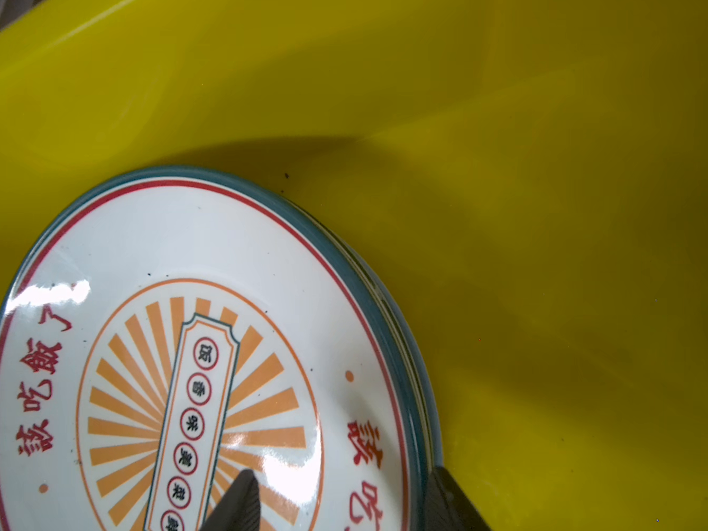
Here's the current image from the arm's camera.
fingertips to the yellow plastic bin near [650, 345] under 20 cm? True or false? True.
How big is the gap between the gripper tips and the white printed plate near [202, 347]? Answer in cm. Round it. The separation between the fingertips and the white printed plate measures 8 cm.
